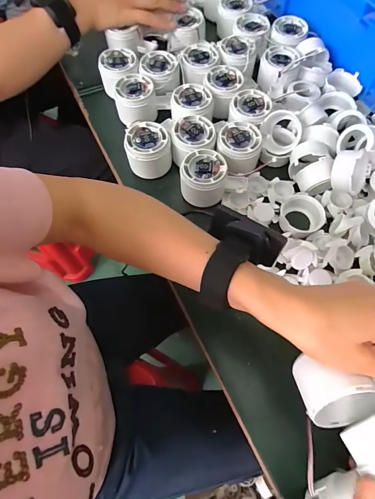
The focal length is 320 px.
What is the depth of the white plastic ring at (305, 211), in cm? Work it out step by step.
Edge pixels: (279, 215), (325, 215)
Real size ≈ 5.9 cm
Size in the image = 325 − 279 = 46 px
Distance = focal length × real size ÷ size in the image = 320 × 5.9 ÷ 46 = 41.0 cm
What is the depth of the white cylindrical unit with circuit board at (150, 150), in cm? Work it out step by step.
Edge pixels: (147, 121), (147, 179)
Real size ≈ 7.8 cm
Size in the image = 179 − 121 = 58 px
Distance = focal length × real size ÷ size in the image = 320 × 7.8 ÷ 58 = 43.0 cm
